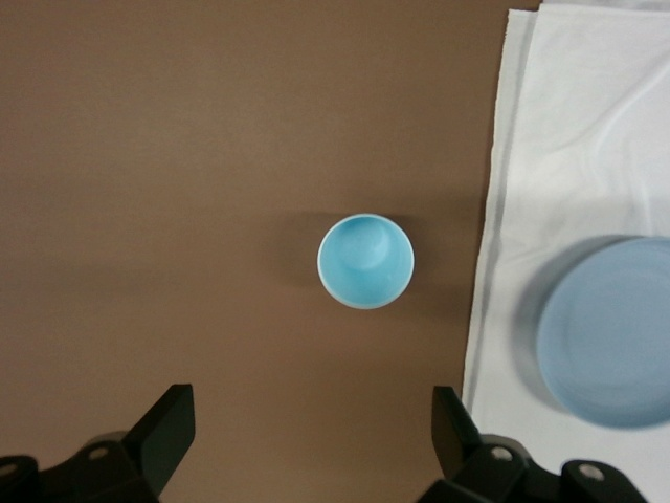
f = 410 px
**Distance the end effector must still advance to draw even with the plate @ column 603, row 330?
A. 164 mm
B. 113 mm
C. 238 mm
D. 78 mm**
C.

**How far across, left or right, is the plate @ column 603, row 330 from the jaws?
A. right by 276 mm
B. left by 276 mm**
A.

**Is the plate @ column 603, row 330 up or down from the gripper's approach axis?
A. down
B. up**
A.

